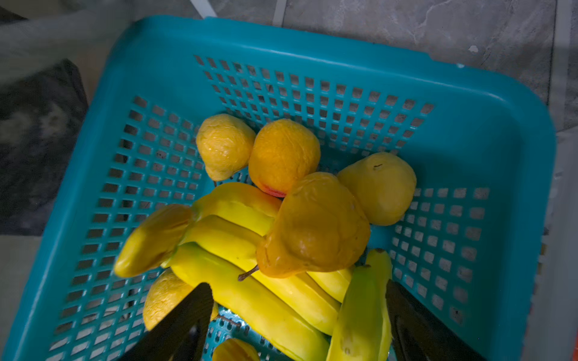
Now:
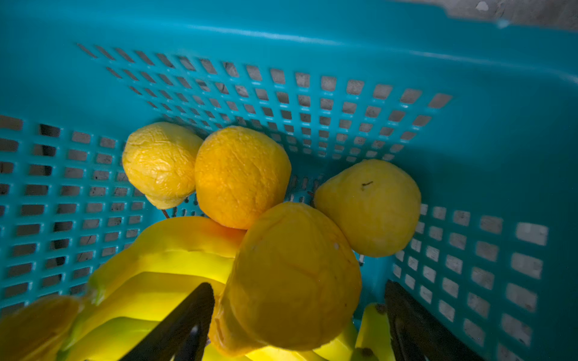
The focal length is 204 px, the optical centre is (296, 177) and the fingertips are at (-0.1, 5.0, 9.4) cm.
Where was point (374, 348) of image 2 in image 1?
[373, 265]
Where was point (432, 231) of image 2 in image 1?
[423, 206]
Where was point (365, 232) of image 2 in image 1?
[374, 200]
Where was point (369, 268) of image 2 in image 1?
[375, 238]
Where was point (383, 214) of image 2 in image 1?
[388, 187]
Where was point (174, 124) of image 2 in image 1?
[233, 116]
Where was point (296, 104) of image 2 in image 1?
[332, 106]
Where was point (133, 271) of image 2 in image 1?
[211, 210]
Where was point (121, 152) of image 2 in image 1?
[195, 132]
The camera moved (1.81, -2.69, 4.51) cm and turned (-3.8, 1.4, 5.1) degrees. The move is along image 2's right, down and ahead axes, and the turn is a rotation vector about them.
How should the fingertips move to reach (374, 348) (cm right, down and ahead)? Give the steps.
Match in image 1: (373, 265)
Lens distortion: small
Without the rotation = (373, 265) rotated by (3.8, -1.4, -5.1) degrees = (372, 242)
Parallax in y = 242 - 348 = -106 px
Pixels from centre = 242 - 177 = 65 px
Depth = (focal length * move down - pixels from centre * move ahead) / parallax = (204 * (-2.69) - 65 * 4.51) / (-106) = (-548.76 - 293.15) / (-106) = -841.91 / (-106) = 7.9 cm
Right of the camera ≈ 3.1 cm
Down from the camera ≈ 6.3 cm
From the fingertips = (right, down, depth) - fingertips = (3.1, 6.3, 7.9) - (-0.1, 5.0, 9.4) = (3.2, 1.3, -1.5) cm
Would closing now pinch that exact spot? maybe
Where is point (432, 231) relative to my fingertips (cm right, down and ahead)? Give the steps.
Match in image 1: (423, 206)
Lens distortion: small
Without the rotation = (423, 206) rotated by (3.8, -1.4, -5.1) degrees = (417, 181)
Parallax in y = 181 - 231 = -50 px
Pixels from centre = 181 - 177 = 4 px
Depth = (focal length * move down - pixels from centre * move ahead) / parallax = (204 * (-2.69) - 4 * 4.51) / (-50) = (-548.76 - 18.04) / (-50) = -566.8 / (-50) = 11.3 cm
Right of the camera ≈ 7.6 cm
Down from the camera ≈ 2.8 cm
From the fingertips = (right, down, depth) - fingertips = (7.6, 2.8, 11.3) - (-0.1, 5.0, 9.4) = (7.7, -2.2, 1.9) cm
Would closing now pinch that exact spot? no
